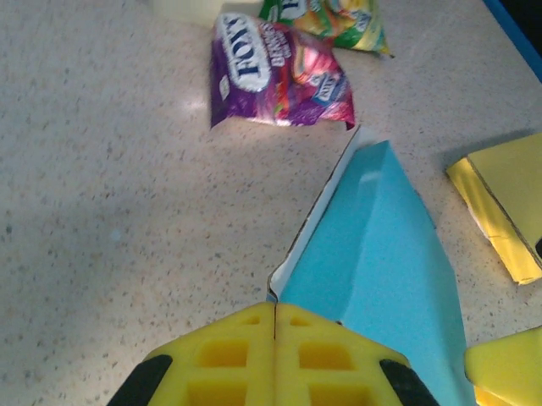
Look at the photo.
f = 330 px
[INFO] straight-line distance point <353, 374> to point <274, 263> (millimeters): 200
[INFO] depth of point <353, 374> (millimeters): 58
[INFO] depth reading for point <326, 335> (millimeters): 72
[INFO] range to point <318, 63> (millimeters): 312
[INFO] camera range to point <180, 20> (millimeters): 335
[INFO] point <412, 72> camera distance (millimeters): 429
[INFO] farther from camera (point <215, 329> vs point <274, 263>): point <274, 263>
